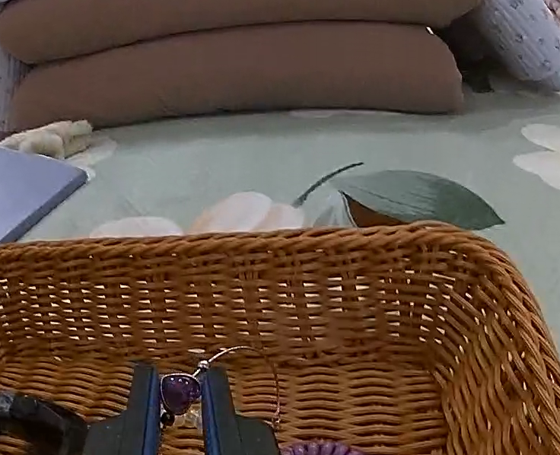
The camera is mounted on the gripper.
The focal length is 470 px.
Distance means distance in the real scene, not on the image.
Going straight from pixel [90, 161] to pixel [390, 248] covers 0.40 meters.
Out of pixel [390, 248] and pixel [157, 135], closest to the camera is pixel [390, 248].
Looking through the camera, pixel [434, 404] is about 0.19 meters away.
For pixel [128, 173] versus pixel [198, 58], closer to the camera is pixel [128, 173].
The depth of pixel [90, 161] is 0.49 meters.
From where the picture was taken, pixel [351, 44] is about 0.50 meters away.
